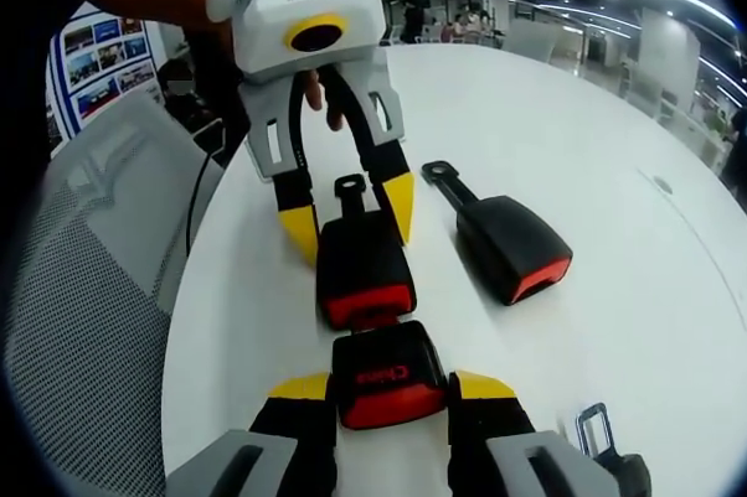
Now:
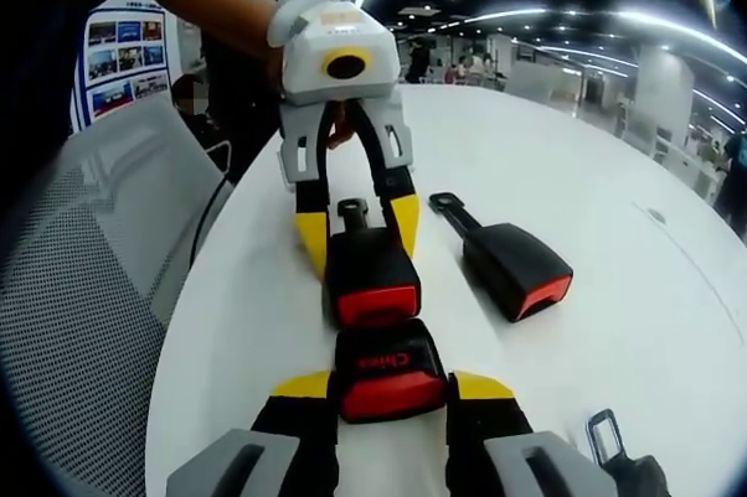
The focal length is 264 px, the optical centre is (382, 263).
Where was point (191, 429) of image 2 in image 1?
[202, 425]
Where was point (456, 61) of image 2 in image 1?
[451, 19]
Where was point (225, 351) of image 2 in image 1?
[225, 346]
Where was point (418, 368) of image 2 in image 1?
moved
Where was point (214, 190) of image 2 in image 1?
[204, 176]
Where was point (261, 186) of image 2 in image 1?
[251, 166]
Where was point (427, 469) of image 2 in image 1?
[419, 456]
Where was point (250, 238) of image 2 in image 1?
[242, 225]
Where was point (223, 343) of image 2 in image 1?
[224, 338]
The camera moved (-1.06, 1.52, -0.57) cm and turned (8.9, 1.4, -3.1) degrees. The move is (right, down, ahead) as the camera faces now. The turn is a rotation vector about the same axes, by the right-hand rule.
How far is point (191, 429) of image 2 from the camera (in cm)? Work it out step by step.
In image 1: (202, 425)
Lens distortion: too large to triangulate
Estimated depth ~ 9.9 cm
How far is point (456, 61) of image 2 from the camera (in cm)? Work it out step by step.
In image 1: (451, 19)
Lens distortion: too large to triangulate
Estimated depth ~ 390.5 cm
